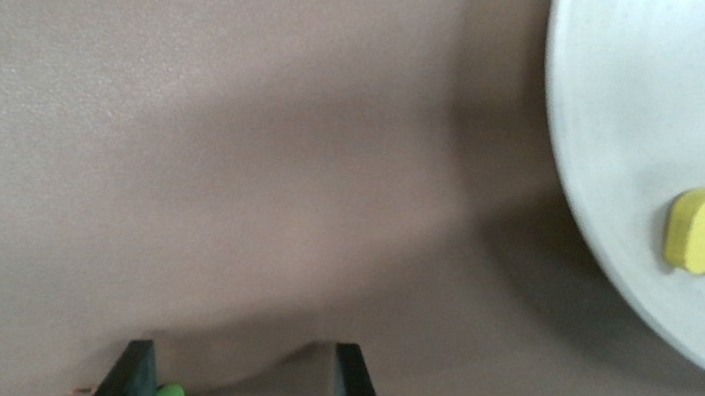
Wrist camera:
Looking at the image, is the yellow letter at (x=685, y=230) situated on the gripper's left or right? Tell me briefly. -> Looks like right.
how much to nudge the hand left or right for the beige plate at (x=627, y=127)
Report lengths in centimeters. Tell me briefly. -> Looks like 10.9 centimetres right.
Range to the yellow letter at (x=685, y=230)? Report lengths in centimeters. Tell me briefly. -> Approximately 14.6 centimetres.
